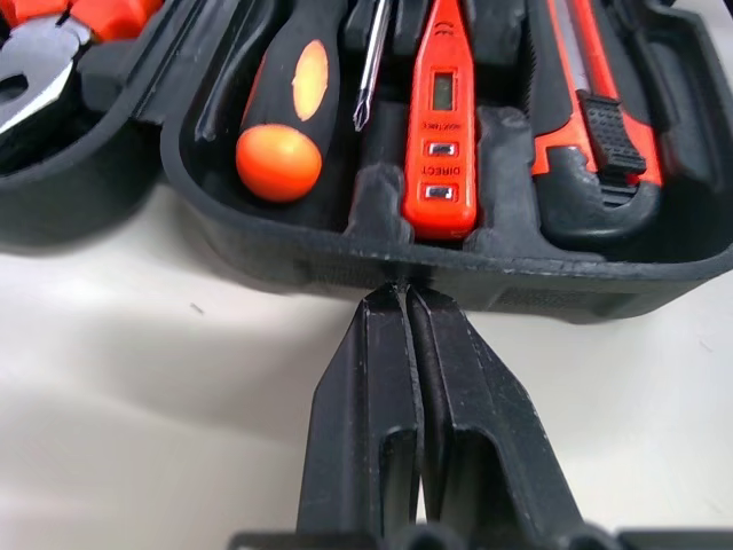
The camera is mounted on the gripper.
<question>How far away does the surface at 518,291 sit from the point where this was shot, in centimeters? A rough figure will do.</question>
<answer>roughly 10 centimeters</answer>
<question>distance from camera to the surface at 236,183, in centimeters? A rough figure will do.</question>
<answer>roughly 11 centimeters</answer>
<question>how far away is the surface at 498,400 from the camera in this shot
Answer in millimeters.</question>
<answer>roughly 62 millimeters</answer>
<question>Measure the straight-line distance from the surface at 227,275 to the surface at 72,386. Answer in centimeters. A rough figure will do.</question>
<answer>roughly 4 centimeters</answer>
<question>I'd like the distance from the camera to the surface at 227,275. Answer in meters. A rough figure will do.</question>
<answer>roughly 0.11 meters</answer>
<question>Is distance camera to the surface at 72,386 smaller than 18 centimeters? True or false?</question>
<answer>true</answer>
